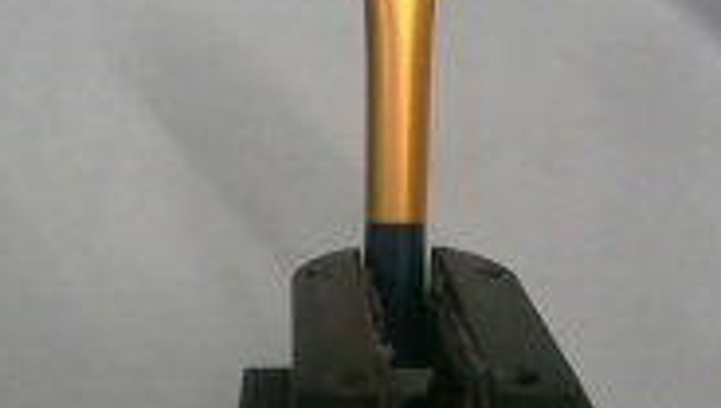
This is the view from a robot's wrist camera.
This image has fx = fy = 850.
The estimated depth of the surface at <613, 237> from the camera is seventeen centimetres.
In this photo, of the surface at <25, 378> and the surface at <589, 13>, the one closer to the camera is the surface at <25, 378>.
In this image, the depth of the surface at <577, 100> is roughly eighteen centimetres.
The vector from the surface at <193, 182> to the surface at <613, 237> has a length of nine centimetres.
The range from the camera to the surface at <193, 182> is eighteen centimetres.
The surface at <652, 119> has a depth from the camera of eighteen centimetres.
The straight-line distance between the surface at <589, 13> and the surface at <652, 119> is three centimetres.
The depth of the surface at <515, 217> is seventeen centimetres.
